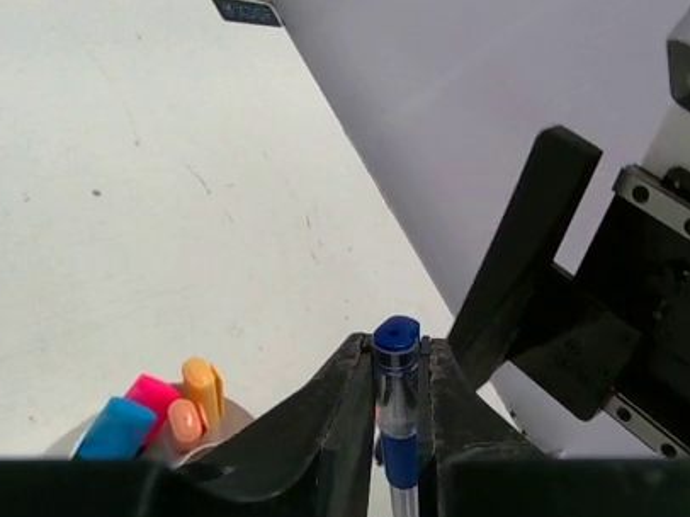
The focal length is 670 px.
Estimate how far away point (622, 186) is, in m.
0.221
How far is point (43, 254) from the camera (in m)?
0.459
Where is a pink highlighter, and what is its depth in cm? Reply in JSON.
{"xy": [153, 393], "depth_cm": 35.0}
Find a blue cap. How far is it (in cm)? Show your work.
Position in the image: (123, 424)
Edge pixels: (95, 422), (138, 449)
Apparent size = √((138 - 95)² + (449 - 422)²) = 51 px
Actual size ≈ 2.5 cm
Distance = focal length × actual size / apparent size = 670 × 2.5 / 51 = 32.8 cm
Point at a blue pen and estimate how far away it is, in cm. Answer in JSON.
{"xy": [395, 354], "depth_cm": 13.4}
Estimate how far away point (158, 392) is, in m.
0.352
